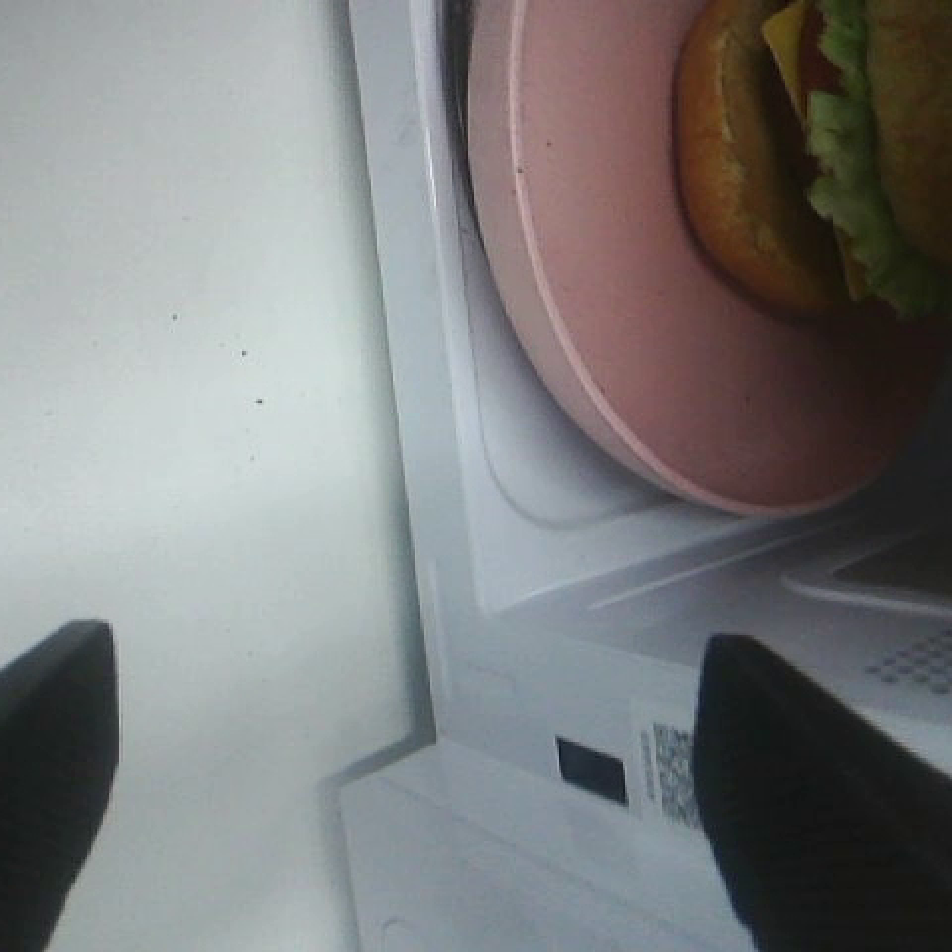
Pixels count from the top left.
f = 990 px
In this view, are the fingertips located to the right of the pink plate near x=744, y=407? Answer in JSON.
=> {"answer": false}
From the gripper, is the burger near x=867, y=139 toward the right or left edge of the image? Answer in JSON.
=> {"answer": "right"}
In the image, to move the pink plate near x=744, y=407 to the burger near x=867, y=139, is the direction down or up? Answer in JSON.
=> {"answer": "up"}
Looking at this image, if the gripper moves 40 centimetres forward, will the fingertips stop short of the pink plate near x=744, y=407? Answer in JSON.
=> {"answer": false}
